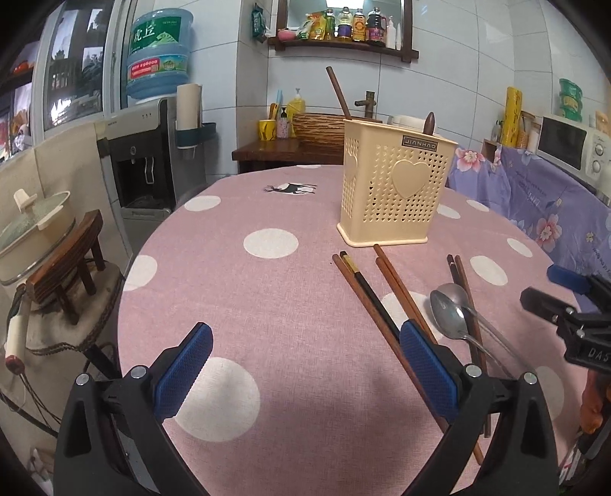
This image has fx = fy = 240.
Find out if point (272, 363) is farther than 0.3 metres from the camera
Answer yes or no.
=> No.
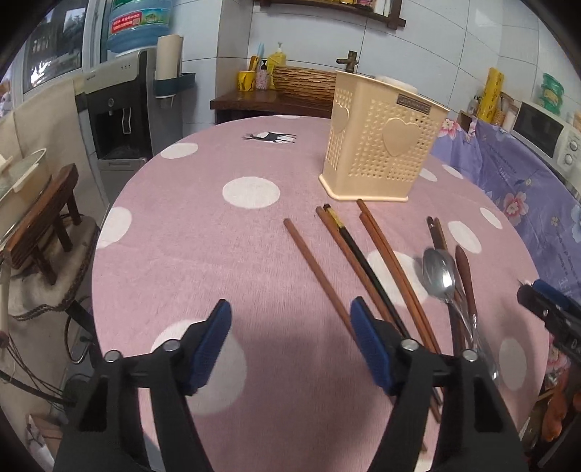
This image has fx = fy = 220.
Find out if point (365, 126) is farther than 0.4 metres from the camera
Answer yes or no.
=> No.
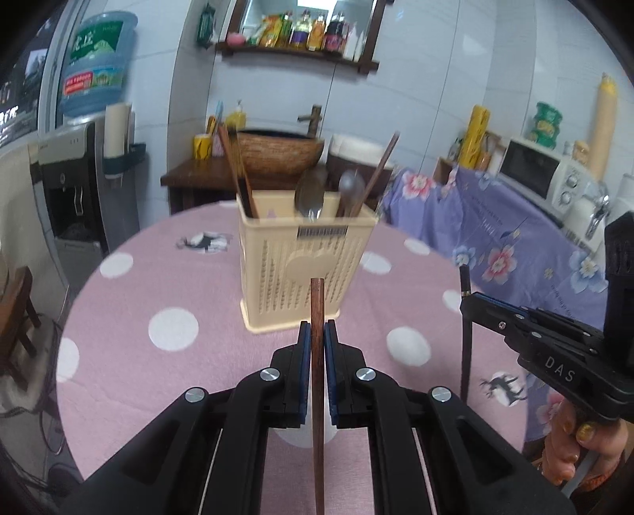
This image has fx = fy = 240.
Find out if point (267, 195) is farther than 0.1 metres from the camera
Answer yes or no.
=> Yes.
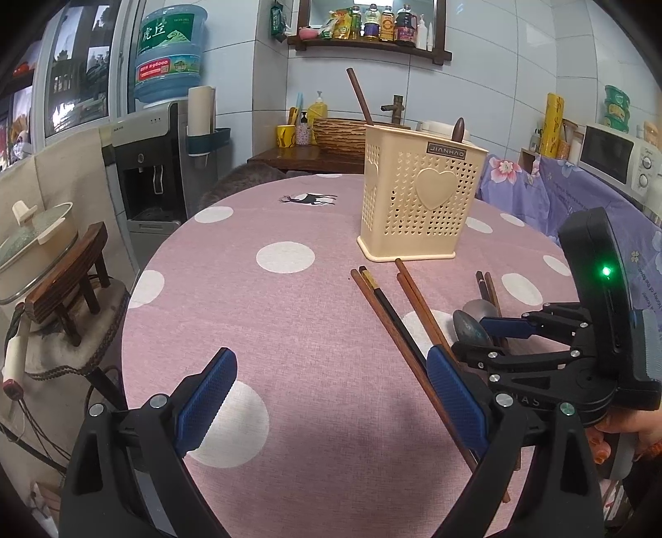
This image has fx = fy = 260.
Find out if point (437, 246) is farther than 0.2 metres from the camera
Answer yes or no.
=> Yes.
